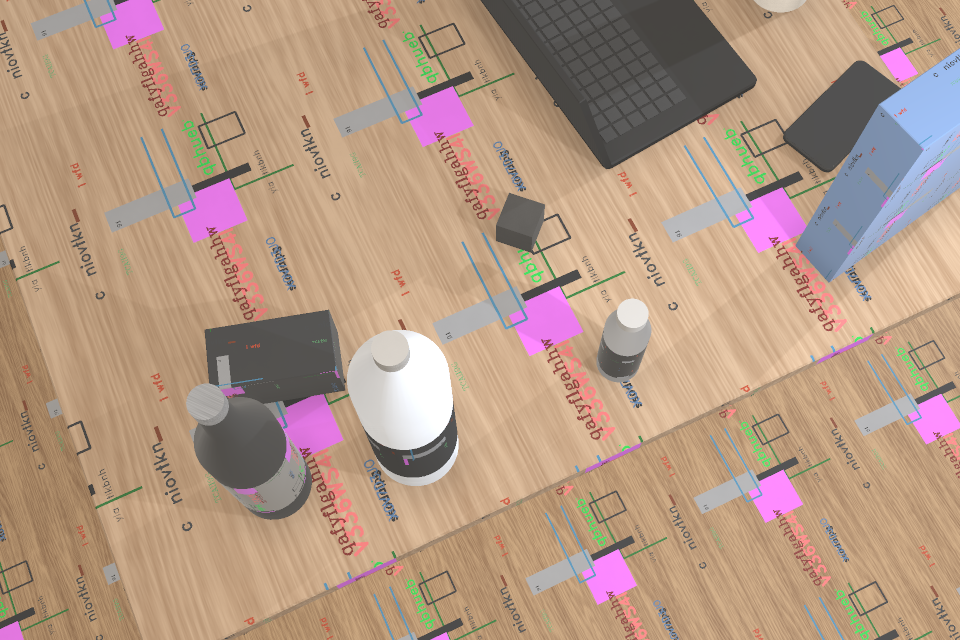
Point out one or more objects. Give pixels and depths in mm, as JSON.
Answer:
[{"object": "bottle", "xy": [248, 452], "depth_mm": 977}, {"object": "box", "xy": [276, 358], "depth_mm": 1157}]

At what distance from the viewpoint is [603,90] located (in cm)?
132.6

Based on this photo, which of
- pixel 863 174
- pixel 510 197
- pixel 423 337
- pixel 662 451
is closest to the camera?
pixel 423 337

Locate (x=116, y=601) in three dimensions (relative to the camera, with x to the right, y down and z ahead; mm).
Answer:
(-572, 443, 1795)

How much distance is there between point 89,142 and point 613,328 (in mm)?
659

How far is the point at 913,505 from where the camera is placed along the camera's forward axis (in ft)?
5.994

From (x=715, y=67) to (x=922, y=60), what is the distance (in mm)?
968

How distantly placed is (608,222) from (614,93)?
0.160m

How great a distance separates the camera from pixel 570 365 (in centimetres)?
122.3

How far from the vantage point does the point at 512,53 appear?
53.54 inches

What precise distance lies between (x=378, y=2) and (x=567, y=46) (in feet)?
0.784

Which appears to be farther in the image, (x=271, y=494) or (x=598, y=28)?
(x=598, y=28)

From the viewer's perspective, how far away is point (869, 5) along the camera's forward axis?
7.079ft

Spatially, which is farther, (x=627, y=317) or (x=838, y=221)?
(x=838, y=221)

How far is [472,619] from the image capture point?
5.828ft

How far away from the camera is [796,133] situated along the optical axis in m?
1.307

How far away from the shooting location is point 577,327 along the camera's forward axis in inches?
48.73

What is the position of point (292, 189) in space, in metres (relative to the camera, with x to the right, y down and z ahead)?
(-0.214, -0.149, 1.302)
